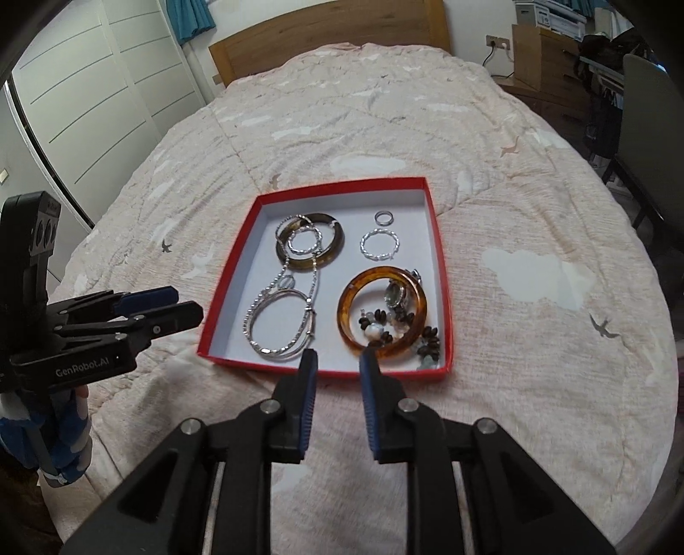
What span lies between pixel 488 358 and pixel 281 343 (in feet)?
0.566

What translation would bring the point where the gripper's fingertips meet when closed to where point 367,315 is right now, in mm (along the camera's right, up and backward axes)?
(22, 14, -87)

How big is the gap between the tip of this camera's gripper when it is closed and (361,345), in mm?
78

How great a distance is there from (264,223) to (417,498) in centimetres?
32.3

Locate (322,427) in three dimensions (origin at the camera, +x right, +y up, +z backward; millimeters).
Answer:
(-11, -101, -171)

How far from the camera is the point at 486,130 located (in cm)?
35.8

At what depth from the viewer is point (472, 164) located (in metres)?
0.303

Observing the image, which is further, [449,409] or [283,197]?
[283,197]

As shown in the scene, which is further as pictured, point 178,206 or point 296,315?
point 178,206

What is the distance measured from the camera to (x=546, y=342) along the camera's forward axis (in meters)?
0.156

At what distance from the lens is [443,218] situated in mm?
262

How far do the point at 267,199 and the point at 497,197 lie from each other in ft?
0.923

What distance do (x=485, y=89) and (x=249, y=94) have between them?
1026 mm

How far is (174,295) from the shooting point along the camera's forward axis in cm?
19.3

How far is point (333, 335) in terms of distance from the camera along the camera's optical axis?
21.9 centimetres

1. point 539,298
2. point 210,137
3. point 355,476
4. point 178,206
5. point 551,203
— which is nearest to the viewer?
point 355,476

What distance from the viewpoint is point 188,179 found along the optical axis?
19.77 inches

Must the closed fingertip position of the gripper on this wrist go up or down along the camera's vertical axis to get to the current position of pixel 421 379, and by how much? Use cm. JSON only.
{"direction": "down", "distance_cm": 3.0}

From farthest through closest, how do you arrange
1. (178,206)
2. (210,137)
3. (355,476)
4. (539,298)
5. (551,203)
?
(210,137) → (178,206) → (551,203) → (539,298) → (355,476)

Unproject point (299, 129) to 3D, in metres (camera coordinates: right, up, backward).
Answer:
(-0.088, 0.357, -0.509)

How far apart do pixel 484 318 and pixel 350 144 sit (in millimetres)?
355

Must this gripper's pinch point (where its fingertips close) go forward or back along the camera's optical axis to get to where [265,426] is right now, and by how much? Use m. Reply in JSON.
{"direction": "back", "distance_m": 0.061}

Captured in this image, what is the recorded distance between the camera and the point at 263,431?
6.6 centimetres

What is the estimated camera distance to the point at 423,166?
1.041 feet

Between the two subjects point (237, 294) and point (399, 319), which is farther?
point (237, 294)

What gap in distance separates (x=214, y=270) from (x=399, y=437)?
29.1 cm

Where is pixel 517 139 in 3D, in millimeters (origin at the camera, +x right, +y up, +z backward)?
(293, 244, -306)
